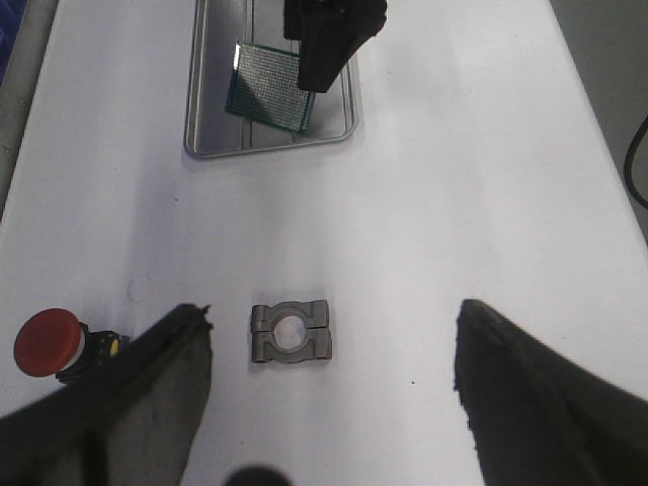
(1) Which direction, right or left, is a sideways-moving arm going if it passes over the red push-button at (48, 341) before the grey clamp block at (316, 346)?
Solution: Right.
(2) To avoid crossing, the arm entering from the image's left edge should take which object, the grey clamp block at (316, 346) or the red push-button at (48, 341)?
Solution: The red push-button.
